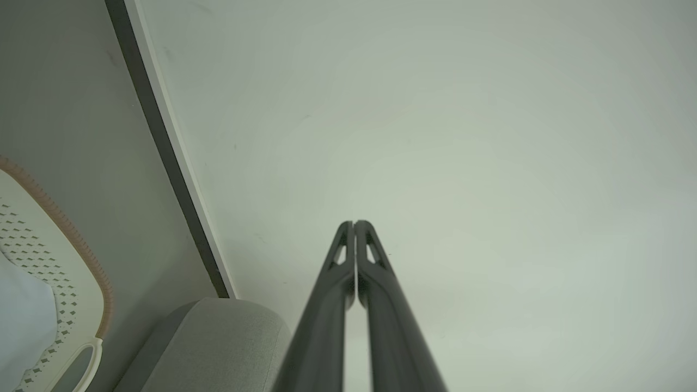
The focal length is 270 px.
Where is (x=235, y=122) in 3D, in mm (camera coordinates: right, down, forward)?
(-260, -197, 608)

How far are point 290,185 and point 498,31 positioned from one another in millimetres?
556

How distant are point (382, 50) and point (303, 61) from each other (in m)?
0.16

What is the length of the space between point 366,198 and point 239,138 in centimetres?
34.4

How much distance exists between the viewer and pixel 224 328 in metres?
0.61

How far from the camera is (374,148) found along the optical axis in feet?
2.07

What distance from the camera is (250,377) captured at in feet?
1.74

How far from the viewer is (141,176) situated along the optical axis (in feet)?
1.98

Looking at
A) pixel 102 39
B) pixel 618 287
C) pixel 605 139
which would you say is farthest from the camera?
pixel 618 287

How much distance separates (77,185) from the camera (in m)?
0.46

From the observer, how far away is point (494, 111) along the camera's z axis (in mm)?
576

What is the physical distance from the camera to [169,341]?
1.928 feet

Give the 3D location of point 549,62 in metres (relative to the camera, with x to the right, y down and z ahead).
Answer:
(0.405, -0.294, 0.519)

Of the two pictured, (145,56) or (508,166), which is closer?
(145,56)

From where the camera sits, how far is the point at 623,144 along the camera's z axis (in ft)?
1.94

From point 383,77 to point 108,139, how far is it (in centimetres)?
57.1

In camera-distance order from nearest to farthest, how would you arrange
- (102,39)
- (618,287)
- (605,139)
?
(102,39) → (605,139) → (618,287)

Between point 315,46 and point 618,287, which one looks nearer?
point 315,46

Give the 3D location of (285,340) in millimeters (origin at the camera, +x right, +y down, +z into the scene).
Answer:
(-153, 324, 641)

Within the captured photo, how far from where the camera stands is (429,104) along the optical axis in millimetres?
573

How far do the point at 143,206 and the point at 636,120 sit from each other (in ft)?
3.75

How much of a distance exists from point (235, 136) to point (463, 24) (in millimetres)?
534

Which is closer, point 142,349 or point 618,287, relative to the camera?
point 142,349
